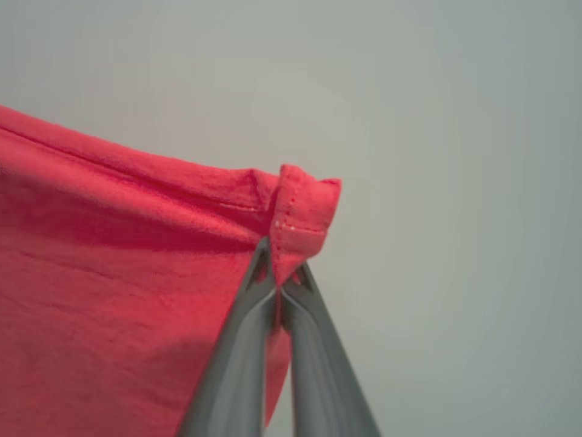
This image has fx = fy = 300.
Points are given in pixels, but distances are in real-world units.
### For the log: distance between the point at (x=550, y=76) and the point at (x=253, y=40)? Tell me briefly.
That's roughly 0.239 metres.

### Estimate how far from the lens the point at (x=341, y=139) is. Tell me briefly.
Estimated at 0.248 metres.

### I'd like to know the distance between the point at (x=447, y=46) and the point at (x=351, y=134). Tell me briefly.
About 0.100 metres.

